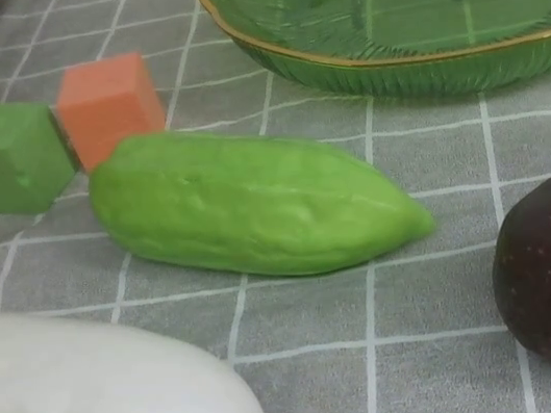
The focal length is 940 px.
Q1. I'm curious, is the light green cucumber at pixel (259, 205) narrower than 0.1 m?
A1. Yes.

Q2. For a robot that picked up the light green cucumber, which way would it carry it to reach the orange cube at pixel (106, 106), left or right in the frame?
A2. Left.

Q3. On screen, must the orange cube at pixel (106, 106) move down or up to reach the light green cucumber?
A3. Down.

